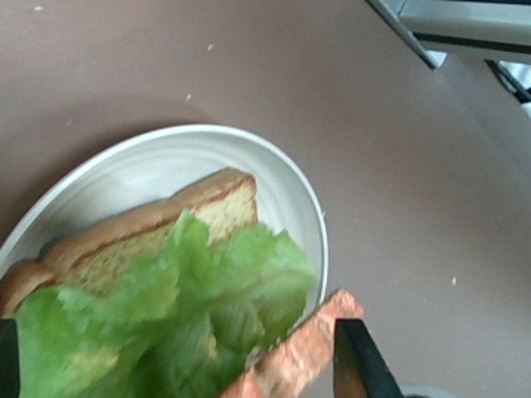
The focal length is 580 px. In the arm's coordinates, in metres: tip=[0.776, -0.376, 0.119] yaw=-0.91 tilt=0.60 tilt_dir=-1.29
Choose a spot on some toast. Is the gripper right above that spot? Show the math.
Toast: at (92, 259)
Where the gripper would land: (57, 199)
Offset right in the picture ≈ 0.007 m
Offset up in the picture ≈ -0.023 m
Picture right, in the arm's axes = (cos(yaw), sin(yaw)) = (cos(-0.91), sin(-0.91)) = (0.614, -0.790)
Picture up, in the arm's axes = (-sin(yaw), cos(yaw)) = (0.790, 0.614)
Move = offset right * picture right + offset up * picture up = 0.007 * (0.614, -0.790) + (-0.023) * (0.790, 0.614) = (-0.014, -0.020) m
New position = tip + move = (0.776, -0.376) + (-0.014, -0.020) = (0.762, -0.396) m
Length of the move = sqrt((-0.014)^2 + (-0.020)^2) = 0.024 m
Lined up (within 0.02 m)? 0.024 >= 0.02, so no
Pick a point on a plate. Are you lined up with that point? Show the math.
Plate: at (144, 169)
Where the gripper would land: (57, 199)
Offset right in the picture ≈ 0.044 m
Offset up in the picture ≈ 0.003 m
Picture right, in the arm's axes = (cos(yaw), sin(yaw)) = (cos(-0.91), sin(-0.91)) = (0.614, -0.790)
Picture up, in the arm's axes = (-sin(yaw), cos(yaw)) = (0.790, 0.614)
Move = offset right * picture right + offset up * picture up = 0.044 * (0.614, -0.790) + 0.003 * (0.790, 0.614) = (0.029, -0.033) m
New position = tip + move = (0.776, -0.376) + (0.029, -0.033) = (0.805, -0.409) m
Length of the move = sqrt(0.029^2 + (-0.033)^2) = 0.044 m
Lined up (within 0.02 m)? 0.044 >= 0.02, so no
